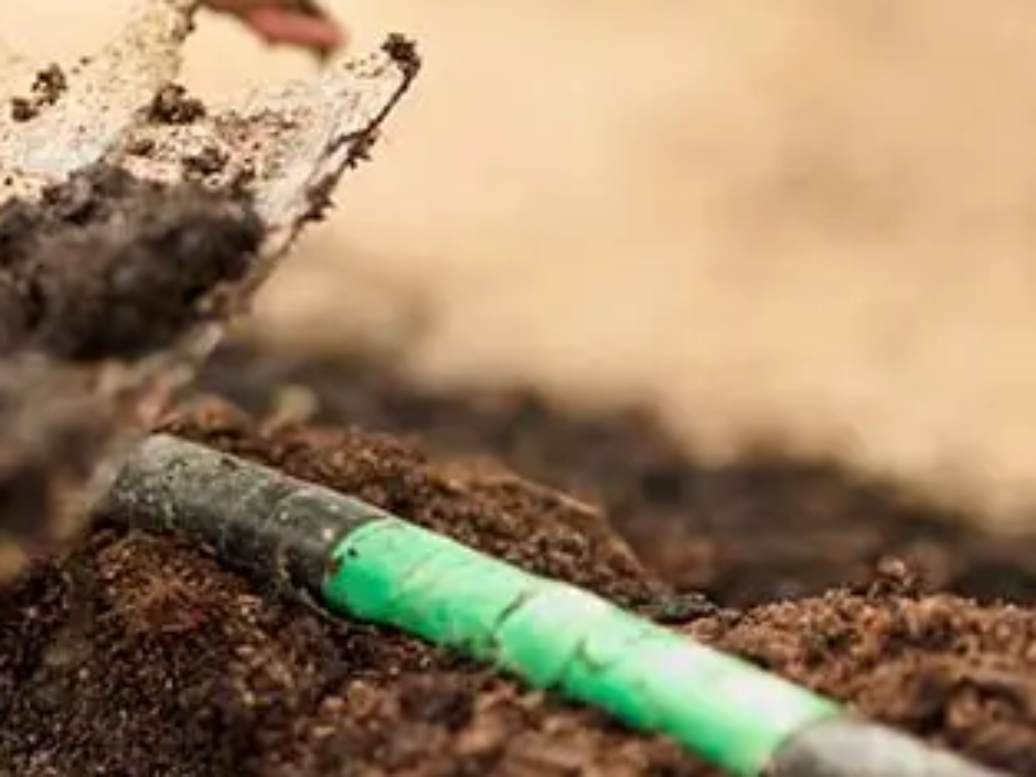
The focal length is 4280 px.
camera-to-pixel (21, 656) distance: 56 cm
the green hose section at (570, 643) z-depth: 53 cm
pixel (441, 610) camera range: 55 cm
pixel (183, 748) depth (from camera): 55 cm
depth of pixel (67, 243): 53 cm
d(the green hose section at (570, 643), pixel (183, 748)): 5 cm
